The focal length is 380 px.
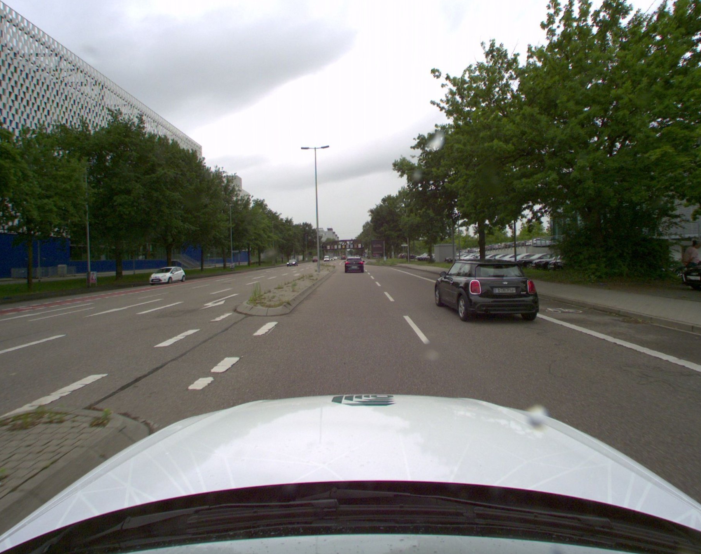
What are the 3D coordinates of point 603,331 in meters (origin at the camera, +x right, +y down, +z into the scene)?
(5.01, 1.04, 7.45)

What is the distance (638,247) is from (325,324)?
597 inches

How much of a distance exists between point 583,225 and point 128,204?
3439cm

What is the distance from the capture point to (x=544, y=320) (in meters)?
8.05

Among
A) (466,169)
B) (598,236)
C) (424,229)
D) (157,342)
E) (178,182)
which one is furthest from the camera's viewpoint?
(424,229)

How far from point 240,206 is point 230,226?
8419mm

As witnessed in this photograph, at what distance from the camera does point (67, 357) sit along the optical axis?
6.42 metres

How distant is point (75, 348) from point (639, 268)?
19474 millimetres

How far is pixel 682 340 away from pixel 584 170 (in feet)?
33.7

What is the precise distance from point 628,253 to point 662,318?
9.57 m

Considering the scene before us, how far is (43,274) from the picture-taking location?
45.3 meters

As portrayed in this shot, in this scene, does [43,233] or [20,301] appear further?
[43,233]

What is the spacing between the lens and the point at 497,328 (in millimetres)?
7749

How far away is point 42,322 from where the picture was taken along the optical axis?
1147 centimetres

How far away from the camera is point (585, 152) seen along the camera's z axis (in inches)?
489

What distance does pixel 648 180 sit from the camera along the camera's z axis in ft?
41.3

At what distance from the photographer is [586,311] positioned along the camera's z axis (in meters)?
9.79

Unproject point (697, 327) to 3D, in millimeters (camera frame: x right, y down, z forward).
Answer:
(6731, 946, 7247)

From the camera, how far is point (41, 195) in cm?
2611

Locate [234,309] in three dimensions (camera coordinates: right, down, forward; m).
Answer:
(-3.43, 0.92, 11.29)

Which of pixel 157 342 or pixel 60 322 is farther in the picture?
pixel 60 322

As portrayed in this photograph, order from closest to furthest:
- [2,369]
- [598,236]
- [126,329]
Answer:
[2,369]
[126,329]
[598,236]

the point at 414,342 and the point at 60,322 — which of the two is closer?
the point at 414,342
